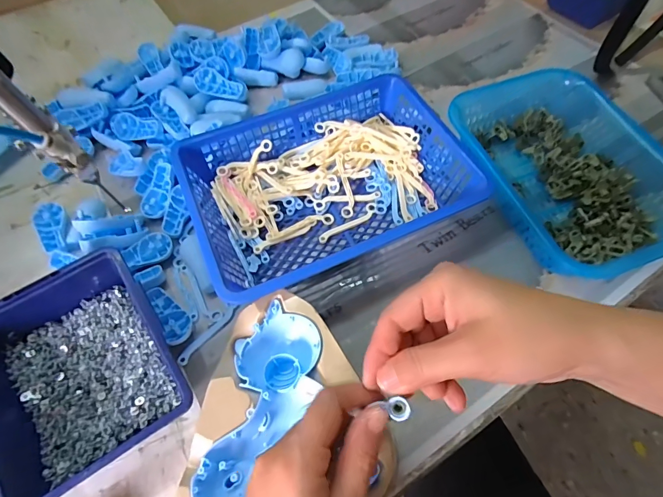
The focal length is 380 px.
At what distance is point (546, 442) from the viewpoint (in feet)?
3.055

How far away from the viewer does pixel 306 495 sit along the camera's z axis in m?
0.188

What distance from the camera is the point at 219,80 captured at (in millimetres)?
528

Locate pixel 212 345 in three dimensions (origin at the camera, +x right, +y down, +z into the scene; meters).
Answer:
(-0.119, 0.097, 0.380)

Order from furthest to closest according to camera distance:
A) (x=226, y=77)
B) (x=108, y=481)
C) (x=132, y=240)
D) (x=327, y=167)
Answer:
1. (x=226, y=77)
2. (x=327, y=167)
3. (x=132, y=240)
4. (x=108, y=481)

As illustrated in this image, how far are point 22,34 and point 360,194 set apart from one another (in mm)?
620

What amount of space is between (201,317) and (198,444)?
0.128 meters

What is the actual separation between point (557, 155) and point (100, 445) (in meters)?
0.557

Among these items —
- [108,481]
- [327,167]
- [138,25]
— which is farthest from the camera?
[138,25]

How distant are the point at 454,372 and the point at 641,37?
2.225ft

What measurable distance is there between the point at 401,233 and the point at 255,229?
0.535 ft

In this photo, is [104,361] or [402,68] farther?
[402,68]

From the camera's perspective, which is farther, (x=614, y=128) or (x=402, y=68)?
(x=402, y=68)

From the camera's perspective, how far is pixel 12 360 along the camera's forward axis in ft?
1.095

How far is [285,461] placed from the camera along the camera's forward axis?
0.195 m

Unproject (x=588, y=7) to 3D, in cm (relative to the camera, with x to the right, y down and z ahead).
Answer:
(39.5, -37.0, 58.5)

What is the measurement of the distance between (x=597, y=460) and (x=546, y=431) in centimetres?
11.7

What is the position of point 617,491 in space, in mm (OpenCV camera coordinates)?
(653, 555, 871)

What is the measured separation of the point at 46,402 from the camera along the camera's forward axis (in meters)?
0.327

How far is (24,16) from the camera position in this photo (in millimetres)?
637

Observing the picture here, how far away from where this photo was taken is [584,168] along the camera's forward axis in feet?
1.402

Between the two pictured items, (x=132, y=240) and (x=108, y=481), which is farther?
(x=132, y=240)

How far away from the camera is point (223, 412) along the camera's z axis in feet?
0.986
